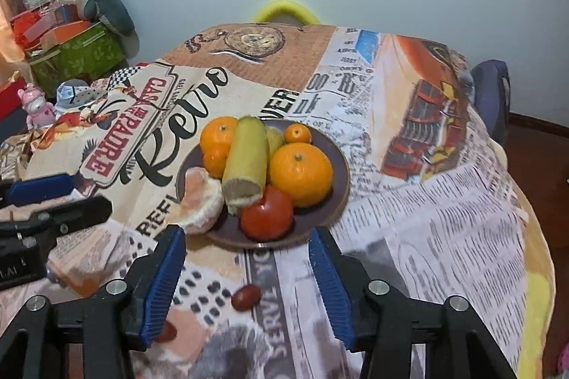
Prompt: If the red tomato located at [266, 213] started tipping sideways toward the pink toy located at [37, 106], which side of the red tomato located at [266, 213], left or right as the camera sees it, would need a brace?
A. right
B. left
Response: B

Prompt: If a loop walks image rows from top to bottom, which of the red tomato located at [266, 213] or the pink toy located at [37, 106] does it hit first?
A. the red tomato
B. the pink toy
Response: B

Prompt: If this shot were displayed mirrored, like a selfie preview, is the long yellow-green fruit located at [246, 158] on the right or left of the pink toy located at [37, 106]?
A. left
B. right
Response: A

